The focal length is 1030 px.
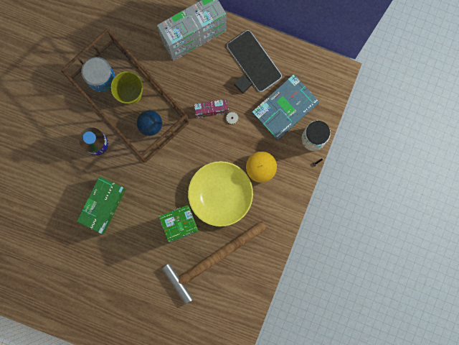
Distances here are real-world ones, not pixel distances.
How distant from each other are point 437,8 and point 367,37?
46.6cm

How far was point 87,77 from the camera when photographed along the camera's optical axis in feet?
8.494

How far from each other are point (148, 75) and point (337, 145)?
3.263 ft

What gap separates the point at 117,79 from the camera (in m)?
2.616

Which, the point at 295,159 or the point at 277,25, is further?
the point at 277,25

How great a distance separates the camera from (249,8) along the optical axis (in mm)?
3271

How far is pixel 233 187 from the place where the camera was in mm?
2673

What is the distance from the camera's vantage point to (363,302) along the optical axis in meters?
3.332

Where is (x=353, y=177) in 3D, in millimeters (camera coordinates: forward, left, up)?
(3364, -405, -18)

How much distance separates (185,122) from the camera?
268.3 cm

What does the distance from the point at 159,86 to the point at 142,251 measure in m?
0.435

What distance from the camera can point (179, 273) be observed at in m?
2.659

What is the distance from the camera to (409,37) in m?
3.401

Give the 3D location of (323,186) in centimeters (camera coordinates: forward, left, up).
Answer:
(336.2, -30.6, -4.6)

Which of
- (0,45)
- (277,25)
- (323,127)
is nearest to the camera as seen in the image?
(323,127)

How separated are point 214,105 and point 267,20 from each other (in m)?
0.793

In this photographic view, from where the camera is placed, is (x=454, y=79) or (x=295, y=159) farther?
(x=454, y=79)
